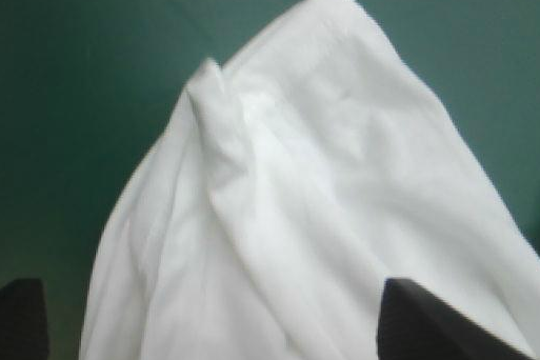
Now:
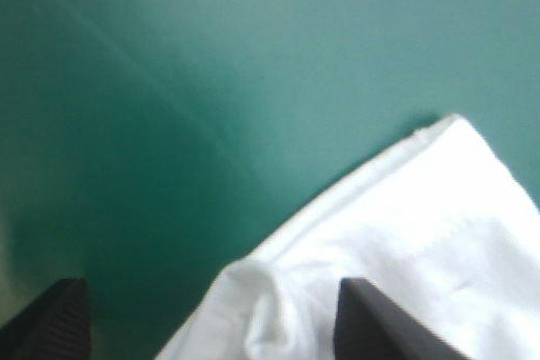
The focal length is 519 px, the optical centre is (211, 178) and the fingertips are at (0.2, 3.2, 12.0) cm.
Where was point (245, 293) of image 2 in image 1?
[197, 98]
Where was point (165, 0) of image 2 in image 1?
out of view
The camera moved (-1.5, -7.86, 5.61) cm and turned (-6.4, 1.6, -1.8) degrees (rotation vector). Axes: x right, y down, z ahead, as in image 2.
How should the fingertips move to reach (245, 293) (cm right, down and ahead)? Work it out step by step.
In image 1: (197, 98)
Lens distortion: small
Without the rotation = (197, 98) rotated by (6.4, -1.6, 1.8) degrees = (185, 37)
Parallax in y = 37 - 293 = -256 px
Pixels from centre = 37 - 178 = -141 px
Depth = (focal length * move down - pixels from centre * move ahead) / parallax = (519 * (-7.86) - (-141) * 5.61) / (-256) = (-4079.34 - (-791.01)) / (-256) = -3288.33 / (-256) = 12.8 cm
Right of the camera = (x - centre x) * depth / focal length = (245 - 211) * 12.8 / 519 = 0.8 cm
Down from the camera = (y - centre y) * depth / focal length = (293 - 178) * 12.8 / 519 = 2.8 cm
From the fingertips = (right, down, depth) - fingertips = (0.8, 2.8, 12.8) - (0.2, 3.2, 12.0) = (0.6, -0.4, 0.8) cm
Is that point where the fingertips would close? maybe
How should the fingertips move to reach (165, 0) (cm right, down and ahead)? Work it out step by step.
In image 1: out of view, so can't triangulate
Depth ~ 12.5 cm
Right of the camera = (x - centre x) * depth / focal length = (165 - 211) * 12.5 / 519 = -1.1 cm
Down from the camera = (y - centre y) * depth / focal length = (0 - 178) * 12.5 / 519 = -4.3 cm
From the fingertips = (right, down, depth) - fingertips = (-1.1, -4.3, 12.5) - (0.2, 3.2, 12.0) = (-1.3, -7.5, 0.5) cm
Is that point where the fingertips would close? no
